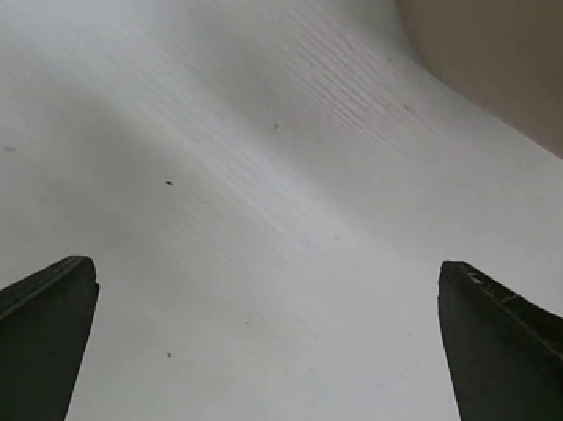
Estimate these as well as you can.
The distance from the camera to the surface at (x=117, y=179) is 345 millimeters.
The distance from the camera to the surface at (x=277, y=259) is 371 millimeters.
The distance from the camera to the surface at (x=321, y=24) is 327 millimeters.
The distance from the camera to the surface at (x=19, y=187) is 341 millimeters.
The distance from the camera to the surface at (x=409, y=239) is 375 millimeters.
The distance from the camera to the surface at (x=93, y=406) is 393 millimeters.
